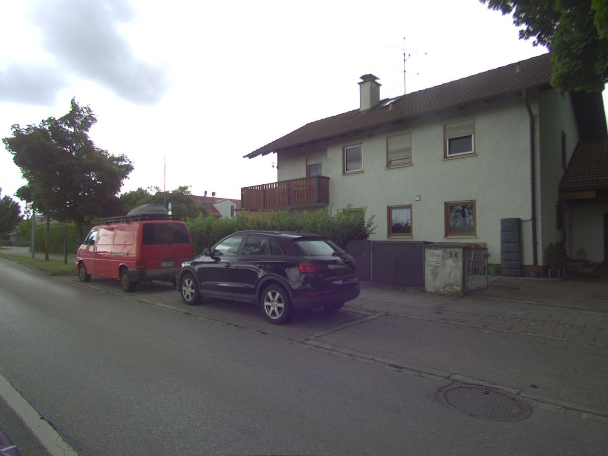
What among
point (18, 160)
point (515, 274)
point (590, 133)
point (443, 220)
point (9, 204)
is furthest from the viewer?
point (9, 204)

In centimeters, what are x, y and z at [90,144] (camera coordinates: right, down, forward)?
(-890, -335, 1518)

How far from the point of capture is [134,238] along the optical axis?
9669 millimetres

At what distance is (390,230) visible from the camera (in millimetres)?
15582

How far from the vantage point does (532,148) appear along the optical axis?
12194 millimetres

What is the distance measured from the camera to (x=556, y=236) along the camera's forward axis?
44.6ft

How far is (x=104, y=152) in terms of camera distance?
15963 millimetres

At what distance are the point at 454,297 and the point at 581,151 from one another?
12.9 m

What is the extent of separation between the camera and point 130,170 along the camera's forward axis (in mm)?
16459

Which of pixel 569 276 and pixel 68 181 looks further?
pixel 68 181

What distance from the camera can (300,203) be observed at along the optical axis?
17.6 meters

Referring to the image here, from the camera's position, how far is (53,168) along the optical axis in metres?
14.2

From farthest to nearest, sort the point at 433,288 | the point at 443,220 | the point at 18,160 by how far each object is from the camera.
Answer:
1. the point at 18,160
2. the point at 443,220
3. the point at 433,288

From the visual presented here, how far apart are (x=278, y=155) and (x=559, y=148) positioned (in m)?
12.4

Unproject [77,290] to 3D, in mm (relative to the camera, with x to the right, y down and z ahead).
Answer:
(-6681, 1792, 10750)

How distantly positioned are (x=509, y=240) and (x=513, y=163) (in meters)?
2.44

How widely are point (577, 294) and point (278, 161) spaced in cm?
1444

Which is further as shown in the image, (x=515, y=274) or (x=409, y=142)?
(x=409, y=142)

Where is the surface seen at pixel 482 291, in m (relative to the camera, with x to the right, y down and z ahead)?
(4.46, 1.55, 9.87)

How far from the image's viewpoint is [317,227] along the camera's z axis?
12112 millimetres

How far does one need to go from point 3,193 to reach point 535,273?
53966 millimetres

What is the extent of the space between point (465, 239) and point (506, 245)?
1.38 meters
